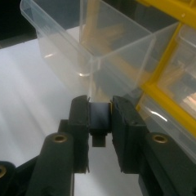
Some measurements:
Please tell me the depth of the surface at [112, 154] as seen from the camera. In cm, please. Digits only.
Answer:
29.1
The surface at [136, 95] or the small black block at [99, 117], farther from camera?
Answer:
surface at [136, 95]
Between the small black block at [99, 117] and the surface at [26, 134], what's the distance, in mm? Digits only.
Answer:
239
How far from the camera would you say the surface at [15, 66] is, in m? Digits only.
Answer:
0.383
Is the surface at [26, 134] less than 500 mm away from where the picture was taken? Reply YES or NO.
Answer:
YES.
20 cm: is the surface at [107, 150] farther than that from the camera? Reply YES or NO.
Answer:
YES.
